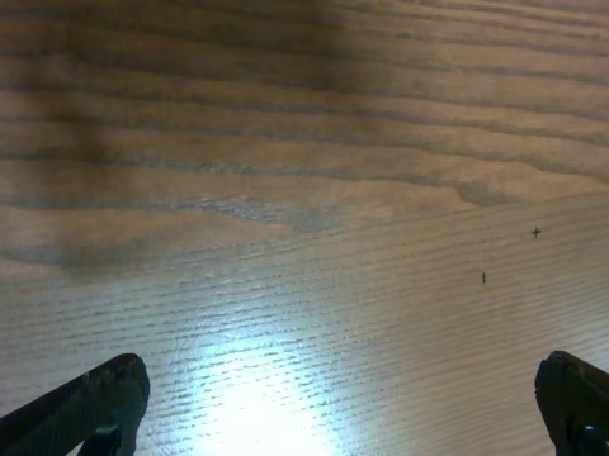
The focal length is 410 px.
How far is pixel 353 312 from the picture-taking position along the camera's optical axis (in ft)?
0.601

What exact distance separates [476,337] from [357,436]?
77 mm

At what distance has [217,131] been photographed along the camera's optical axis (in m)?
0.158

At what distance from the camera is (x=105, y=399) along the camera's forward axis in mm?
82

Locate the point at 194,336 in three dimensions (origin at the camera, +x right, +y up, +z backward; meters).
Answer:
(-0.043, -0.043, -0.167)

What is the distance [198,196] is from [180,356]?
6.3cm

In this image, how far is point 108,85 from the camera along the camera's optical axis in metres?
0.146

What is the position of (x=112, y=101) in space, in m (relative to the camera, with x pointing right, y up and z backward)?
(-0.065, 0.043, -0.147)

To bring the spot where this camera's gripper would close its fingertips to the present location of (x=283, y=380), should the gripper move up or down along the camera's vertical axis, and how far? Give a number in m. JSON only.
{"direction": "down", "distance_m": 0.032}

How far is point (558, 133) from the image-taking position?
0.654 ft

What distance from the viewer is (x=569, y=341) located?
0.728ft

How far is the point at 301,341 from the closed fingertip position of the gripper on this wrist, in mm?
86

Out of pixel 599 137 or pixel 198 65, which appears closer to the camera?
pixel 198 65

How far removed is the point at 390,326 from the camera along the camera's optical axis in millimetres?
189

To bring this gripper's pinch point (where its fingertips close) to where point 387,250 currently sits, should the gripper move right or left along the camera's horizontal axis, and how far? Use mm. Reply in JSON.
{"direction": "right", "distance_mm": 29}

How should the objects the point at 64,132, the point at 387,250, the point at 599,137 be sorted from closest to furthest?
1. the point at 64,132
2. the point at 387,250
3. the point at 599,137

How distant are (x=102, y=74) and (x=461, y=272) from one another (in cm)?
17.0

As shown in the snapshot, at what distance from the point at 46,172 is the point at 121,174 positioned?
23 millimetres

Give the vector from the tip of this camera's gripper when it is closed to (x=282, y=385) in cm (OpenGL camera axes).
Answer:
(-1.8, -3.4, -8.5)

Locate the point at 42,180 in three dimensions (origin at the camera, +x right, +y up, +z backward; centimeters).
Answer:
(-8.7, 1.6, -14.6)

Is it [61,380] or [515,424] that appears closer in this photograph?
[61,380]

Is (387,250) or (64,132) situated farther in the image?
(387,250)

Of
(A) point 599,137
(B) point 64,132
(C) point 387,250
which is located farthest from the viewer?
(A) point 599,137

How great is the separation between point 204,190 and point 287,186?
3.2 cm

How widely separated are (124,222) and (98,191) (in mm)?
13

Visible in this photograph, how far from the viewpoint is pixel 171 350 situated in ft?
0.542

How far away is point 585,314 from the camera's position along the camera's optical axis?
22.3cm
